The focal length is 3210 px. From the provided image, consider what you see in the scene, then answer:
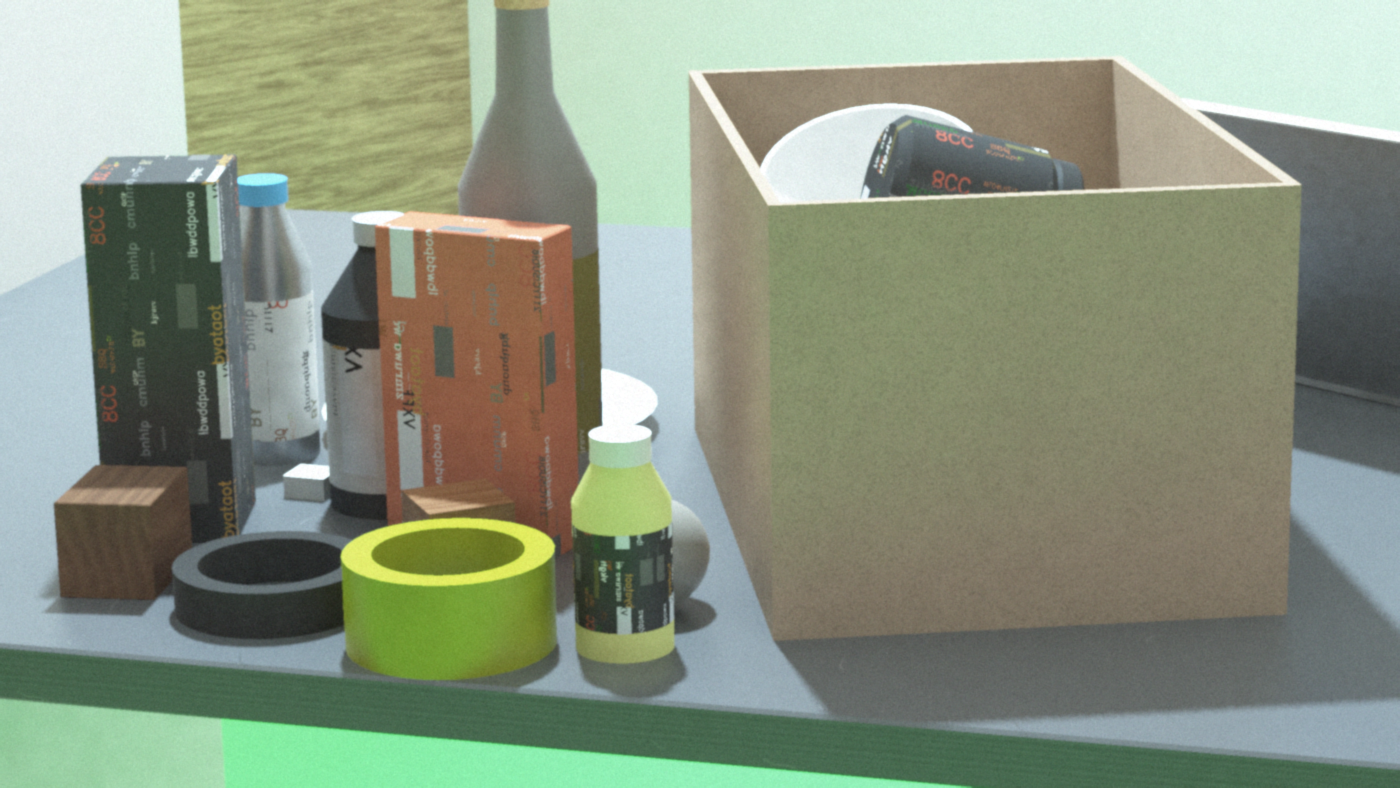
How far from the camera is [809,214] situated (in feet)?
5.03

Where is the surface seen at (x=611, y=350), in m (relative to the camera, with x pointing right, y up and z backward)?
(-0.059, 0.029, -2.139)

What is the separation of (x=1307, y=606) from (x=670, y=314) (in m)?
0.71

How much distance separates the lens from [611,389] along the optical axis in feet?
6.55

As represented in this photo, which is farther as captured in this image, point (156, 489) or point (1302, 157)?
point (1302, 157)

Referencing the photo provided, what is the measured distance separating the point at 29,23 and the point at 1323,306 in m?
0.97

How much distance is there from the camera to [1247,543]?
5.253ft

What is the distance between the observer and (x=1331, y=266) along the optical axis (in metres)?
1.92

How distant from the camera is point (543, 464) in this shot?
1.70 metres

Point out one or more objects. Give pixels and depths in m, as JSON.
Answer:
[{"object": "block", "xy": [122, 531], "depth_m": 1.654}, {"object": "bottle", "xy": [622, 551], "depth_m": 1.546}]

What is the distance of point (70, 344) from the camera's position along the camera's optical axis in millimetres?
2178

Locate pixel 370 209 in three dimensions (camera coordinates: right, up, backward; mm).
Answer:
(-610, 342, -5951)

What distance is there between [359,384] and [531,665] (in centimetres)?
27.2

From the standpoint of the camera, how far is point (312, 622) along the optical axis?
5.274 feet

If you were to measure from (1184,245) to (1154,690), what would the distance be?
217 millimetres

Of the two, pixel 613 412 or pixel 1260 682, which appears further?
pixel 613 412

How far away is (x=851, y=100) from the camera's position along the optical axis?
190.2 centimetres

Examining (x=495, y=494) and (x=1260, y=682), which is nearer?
(x=1260, y=682)
